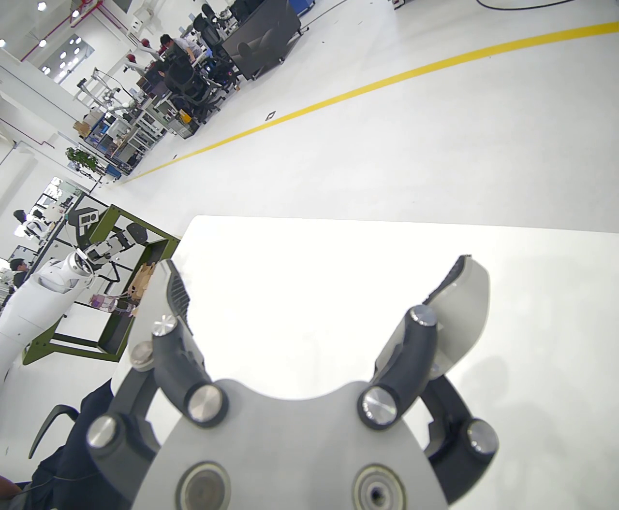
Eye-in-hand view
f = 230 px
Input: What's the distance from my viewpoint to the spot at pixel (198, 163), in centimetres? Use a full sentence.
Output: From where the picture was taken, the spot at pixel (198, 163) is about 290 centimeters away.
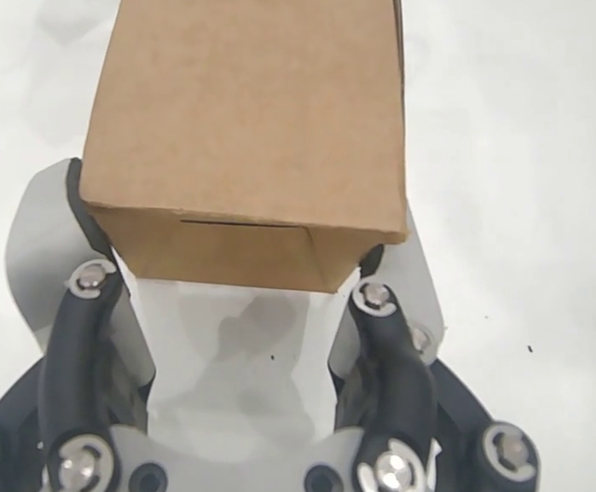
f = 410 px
Input: What's the distance from my viewpoint to the spot at pixel (215, 325), in centimetres? Use a full sentence.
Output: From where the picture was taken, the spot at pixel (215, 325) is about 16 centimeters away.
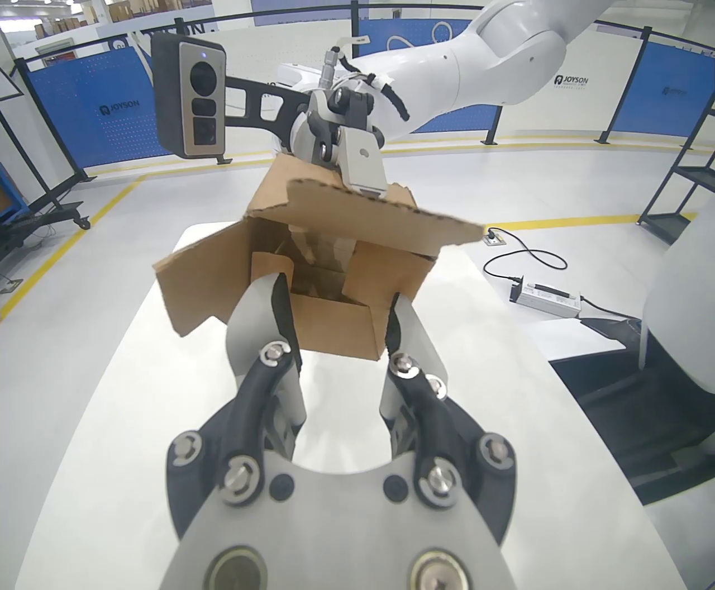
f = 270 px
Input: What's the distance from my viewpoint to the spot at pixel (71, 233), in centimetres? Use a full sentence.
Output: From where the picture was taken, the spot at pixel (71, 233) is about 189 centimeters away.
